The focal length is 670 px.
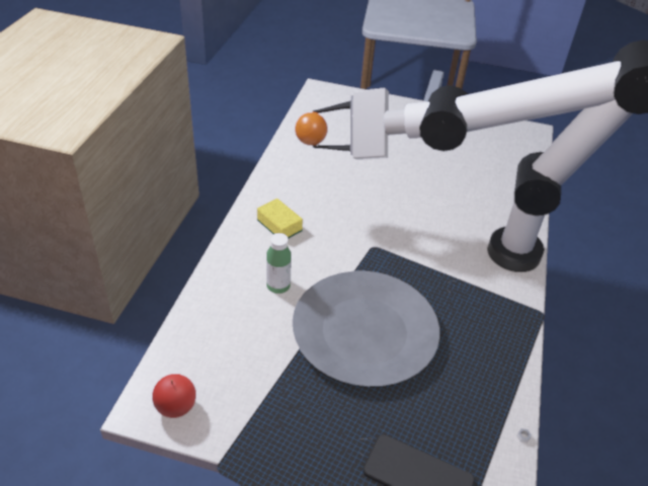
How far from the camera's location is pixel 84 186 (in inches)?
67.28

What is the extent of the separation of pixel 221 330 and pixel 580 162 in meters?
0.70

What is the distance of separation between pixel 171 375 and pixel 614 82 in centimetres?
84.2

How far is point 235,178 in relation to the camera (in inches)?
102.87

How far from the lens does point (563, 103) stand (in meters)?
1.11

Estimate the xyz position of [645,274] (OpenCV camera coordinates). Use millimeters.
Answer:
(1126, 112, 2350)

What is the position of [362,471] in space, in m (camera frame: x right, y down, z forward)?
(0.059, 0.347, 1.020)

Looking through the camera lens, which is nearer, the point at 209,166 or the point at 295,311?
the point at 295,311

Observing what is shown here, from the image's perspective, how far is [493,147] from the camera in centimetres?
167.1

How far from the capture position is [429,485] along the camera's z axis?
1.00 m

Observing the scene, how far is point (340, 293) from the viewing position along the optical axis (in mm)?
1273

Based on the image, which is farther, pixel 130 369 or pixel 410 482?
pixel 130 369

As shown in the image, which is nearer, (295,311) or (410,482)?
(410,482)

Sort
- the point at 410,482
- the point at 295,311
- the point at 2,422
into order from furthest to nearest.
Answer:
1. the point at 2,422
2. the point at 295,311
3. the point at 410,482

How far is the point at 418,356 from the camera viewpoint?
3.829 feet

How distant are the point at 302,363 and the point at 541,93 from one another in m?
0.61

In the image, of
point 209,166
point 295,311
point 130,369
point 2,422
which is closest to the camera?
point 295,311

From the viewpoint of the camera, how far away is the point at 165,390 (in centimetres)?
103.5

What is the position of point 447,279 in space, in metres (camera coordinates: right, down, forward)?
(0.243, 0.073, 1.327)

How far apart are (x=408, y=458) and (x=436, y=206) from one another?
24.78 inches

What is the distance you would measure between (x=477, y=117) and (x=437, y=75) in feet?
4.38

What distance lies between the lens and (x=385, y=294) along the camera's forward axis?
50.30 inches

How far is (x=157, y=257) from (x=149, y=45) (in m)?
0.69
